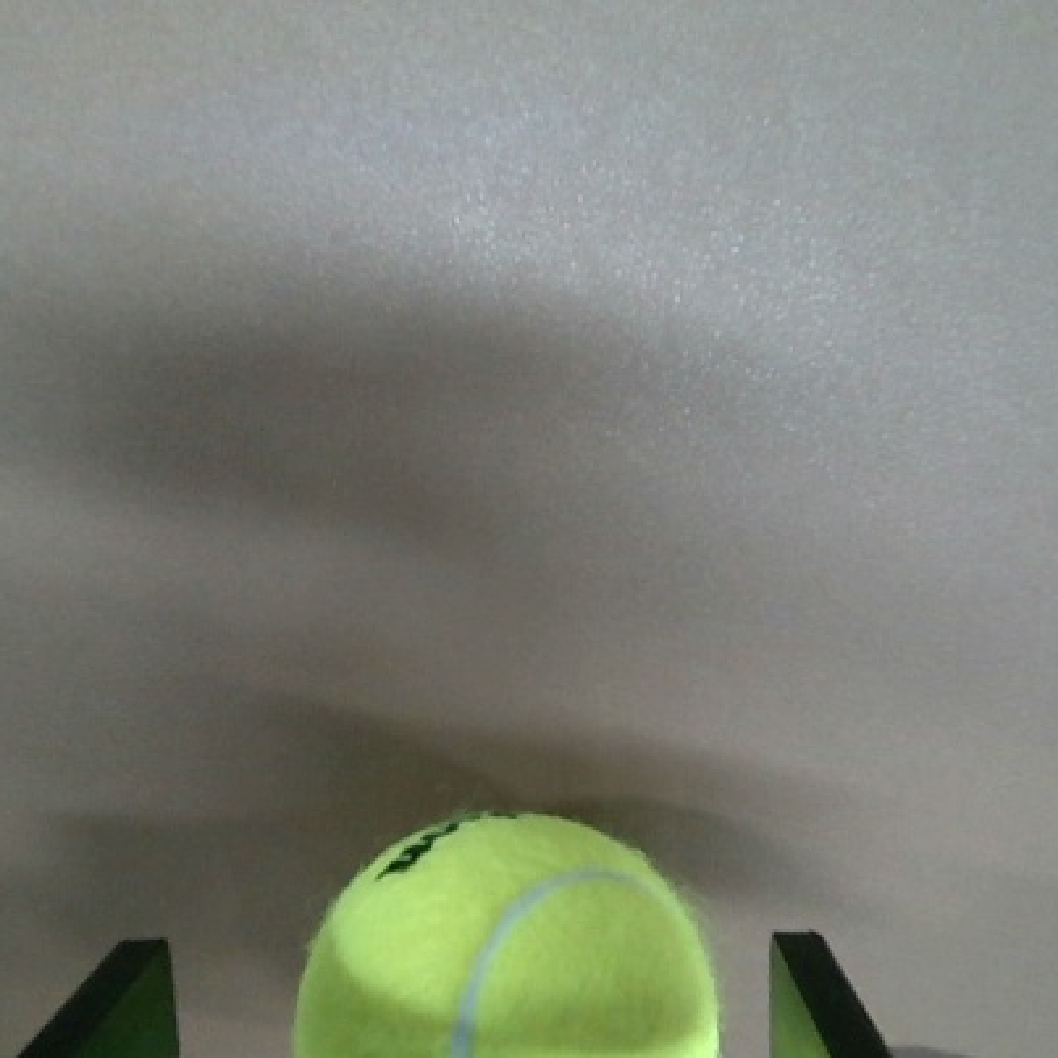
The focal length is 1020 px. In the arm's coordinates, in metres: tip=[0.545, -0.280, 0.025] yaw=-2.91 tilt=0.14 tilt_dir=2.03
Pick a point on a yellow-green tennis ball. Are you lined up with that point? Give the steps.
Yellow-green tennis ball: pixel (510, 1019)
Going straight down, the gripper lands at: (475, 972)
Gap right in the image ≈ 0.005 m
Gap up in the image ≈ 0.013 m (as if seen from straight overhead; perspective puts the point's pixel below the landing spot)
Image right, in the arm's axes = (cos(yaw), sin(yaw)) = (cos(-2.91), sin(-2.91)) = (-0.973, -0.230)
Image up, in the arm's axes = (-sin(yaw), cos(yaw)) = (0.230, -0.973)
Move = gap right × image right + gap up × image up = 0.005 × (-0.973, -0.230) + 0.013 × (0.230, -0.973) = (-0.002, -0.014) m
New position = tip + move = (0.545, -0.280) + (-0.002, -0.014) = (0.543, -0.294) m
Length of the move = √((-0.002)² + (-0.014)²) = 0.014 m
Lined up (within 0.02 m)? 0.014 < 0.02, so yes
